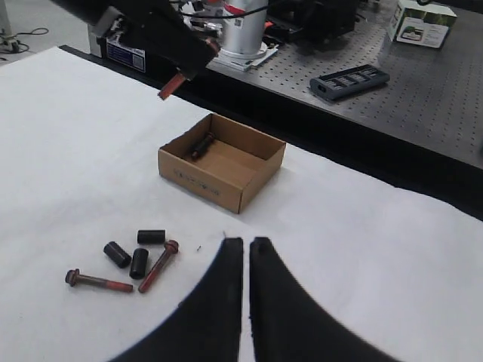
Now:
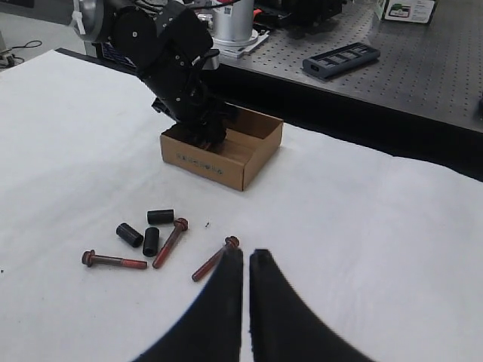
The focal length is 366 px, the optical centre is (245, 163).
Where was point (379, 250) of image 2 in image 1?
[374, 290]
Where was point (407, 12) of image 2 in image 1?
[420, 35]
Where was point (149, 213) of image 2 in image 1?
[139, 232]
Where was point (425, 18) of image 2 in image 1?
[437, 43]
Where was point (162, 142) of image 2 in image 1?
[160, 156]
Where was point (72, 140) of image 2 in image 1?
[68, 146]
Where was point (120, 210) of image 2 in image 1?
[110, 227]
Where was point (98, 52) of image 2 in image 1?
[103, 51]
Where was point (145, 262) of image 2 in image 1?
[131, 286]
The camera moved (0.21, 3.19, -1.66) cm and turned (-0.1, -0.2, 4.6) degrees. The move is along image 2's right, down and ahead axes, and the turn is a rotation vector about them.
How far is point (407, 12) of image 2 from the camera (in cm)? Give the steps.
Match in image 1: (420, 35)
Lens distortion: small
Without the rotation = (420, 35) rotated by (0.1, 0.2, -4.6) degrees = (411, 20)
Disparity in y = 20 − 12 = 8 px, too small to triangulate
Depth by eye ≈ 105.5 cm
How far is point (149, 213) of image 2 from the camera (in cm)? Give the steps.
Match in image 1: (139, 232)
Lens distortion: small
Without the rotation = (139, 232) rotated by (0.1, 0.2, -4.6) degrees = (146, 239)
Disparity in y = 239 − 213 = 26 px
Pixels from centre = 239 − 163 = 76 px
Depth = (focal length × move down − pixels from centre × move ahead) / disparity = (366 × 3.19 − 76 × (-1.66)) / 26 = (1167.54 − (-126.16)) / 26 = 1293.7 / 26 = 49.8 cm
